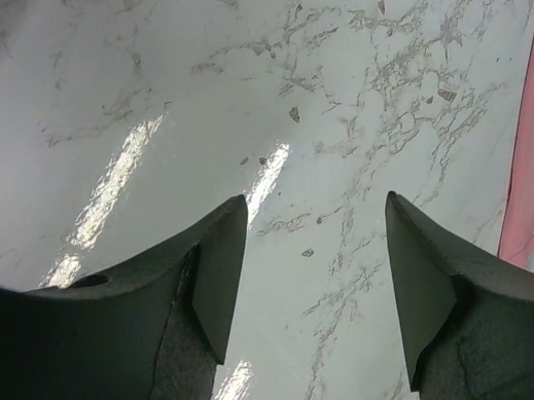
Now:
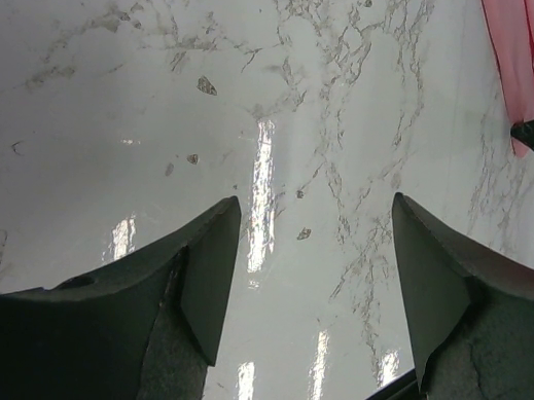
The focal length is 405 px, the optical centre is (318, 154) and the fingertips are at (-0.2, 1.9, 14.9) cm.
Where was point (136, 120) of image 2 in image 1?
[241, 118]
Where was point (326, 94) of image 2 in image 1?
[371, 154]
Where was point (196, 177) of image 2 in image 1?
[258, 174]
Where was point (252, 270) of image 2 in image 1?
[260, 262]
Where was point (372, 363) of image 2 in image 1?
[308, 387]
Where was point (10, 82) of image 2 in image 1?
[184, 63]
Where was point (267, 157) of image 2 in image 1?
[309, 182]
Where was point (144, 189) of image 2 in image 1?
[223, 168]
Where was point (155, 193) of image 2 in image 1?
[228, 174]
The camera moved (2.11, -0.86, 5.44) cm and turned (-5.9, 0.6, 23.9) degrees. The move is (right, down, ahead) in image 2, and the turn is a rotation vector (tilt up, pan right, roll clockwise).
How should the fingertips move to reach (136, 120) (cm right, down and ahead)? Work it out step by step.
Same point in image 1: (241, 118)
Lens distortion: small
With the camera's turn undone = (241, 118) rotated by (5.9, -0.6, -23.9) degrees = (219, 112)
Disparity in x = 219 − 136 = 83 px
Pixels from centre = 219 − 318 = -99 px
Depth = (focal length × move right − pixels from centre × move ahead) ÷ disparity = (405 × 2.11 − (-99) × 5.44) ÷ 83 = (854.55 − (-538.56)) ÷ 83 = 1393.11 ÷ 83 = 16.8 cm
Right of the camera = (x − centre x) × depth ÷ focal length = (136 − 318) × 16.8 ÷ 405 = -7.5 cm
Down from the camera = (y − centre y) × depth ÷ focal length = (120 − 154) × 16.8 ÷ 405 = -1.4 cm
From the fingertips = (right, down, depth) − fingertips = (-7.5, -1.4, 16.8) − (-0.2, 1.9, 14.9) = (-7.3, -3.3, 1.9) cm
Between the fingers? no
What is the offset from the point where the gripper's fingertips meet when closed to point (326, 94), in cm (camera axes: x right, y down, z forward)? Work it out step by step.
Same point in image 1: (371, 154)
Lens distortion: small
With the camera's turn undone = (371, 154) rotated by (5.9, -0.6, -23.9) degrees = (354, 93)
Disparity in x = 354 − 326 = 28 px
Pixels from centre = 354 − 318 = 36 px
Depth = (focal length × move right − pixels from centre × move ahead) ÷ disparity = (405 × 2.11 − 36 × 5.44) ÷ 28 = (854.55 − 195.84) ÷ 28 = 658.71 ÷ 28 = 23.5 cm
Right of the camera = (x − centre x) × depth ÷ focal length = (326 − 318) × 23.5 ÷ 405 = 0.5 cm
Down from the camera = (y − centre y) × depth ÷ focal length = (94 − 154) × 23.5 ÷ 405 = -3.5 cm
From the fingertips = (right, down, depth) − fingertips = (0.5, -3.5, 23.5) − (-0.2, 1.9, 14.9) = (0.7, -5.4, 8.6) cm
Between the fingers? no
